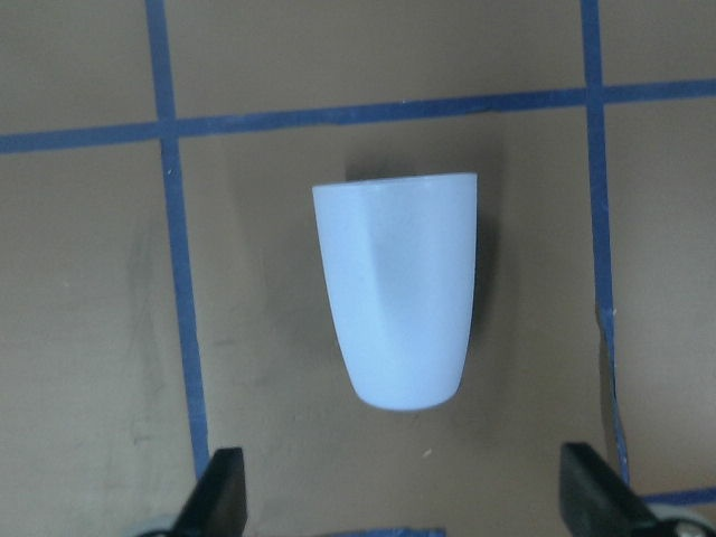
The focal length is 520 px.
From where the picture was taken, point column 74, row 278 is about 286 mm away.
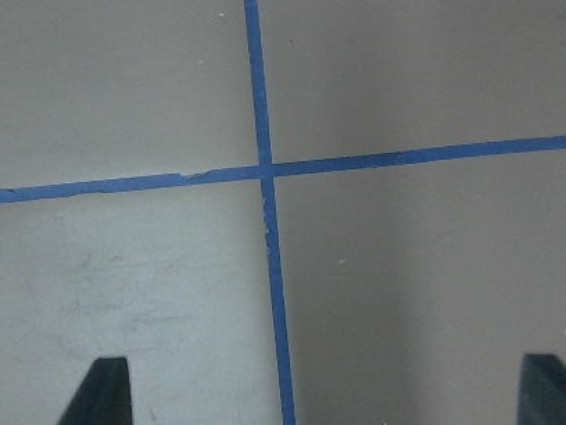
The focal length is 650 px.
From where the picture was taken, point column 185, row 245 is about 483 mm away.
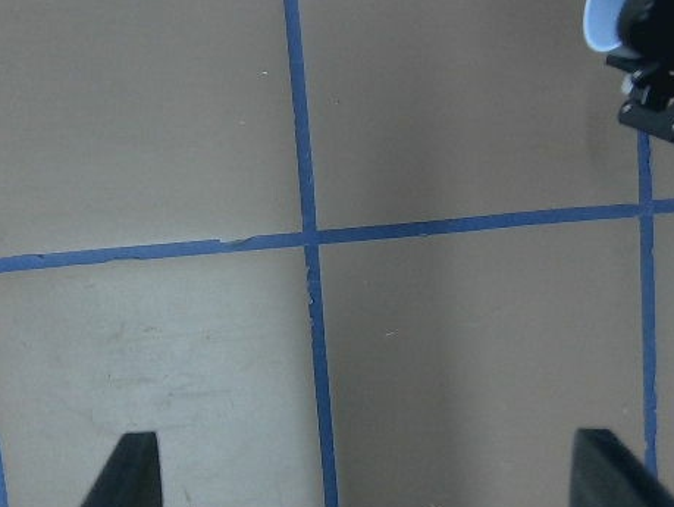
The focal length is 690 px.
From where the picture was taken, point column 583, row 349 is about 498 mm away.
